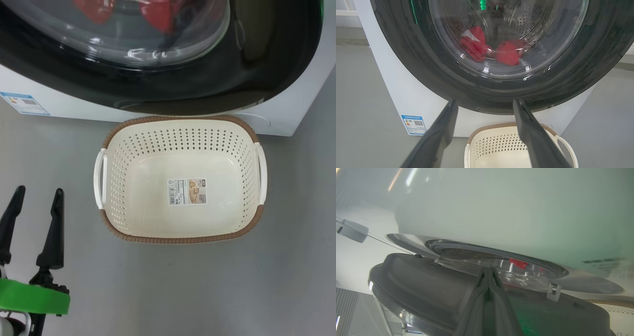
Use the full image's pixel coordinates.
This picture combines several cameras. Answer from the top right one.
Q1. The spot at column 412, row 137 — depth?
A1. Approx. 49.9 cm

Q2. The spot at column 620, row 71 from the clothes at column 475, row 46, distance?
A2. Approx. 128.8 cm

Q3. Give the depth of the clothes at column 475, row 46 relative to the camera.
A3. Approx. 36.6 cm

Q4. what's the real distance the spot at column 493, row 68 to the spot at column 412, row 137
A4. Approx. 38.5 cm

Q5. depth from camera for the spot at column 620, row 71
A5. Approx. 103.5 cm

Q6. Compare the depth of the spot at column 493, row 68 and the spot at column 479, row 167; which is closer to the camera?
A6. The spot at column 493, row 68

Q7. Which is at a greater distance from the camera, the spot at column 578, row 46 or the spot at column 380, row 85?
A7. The spot at column 380, row 85

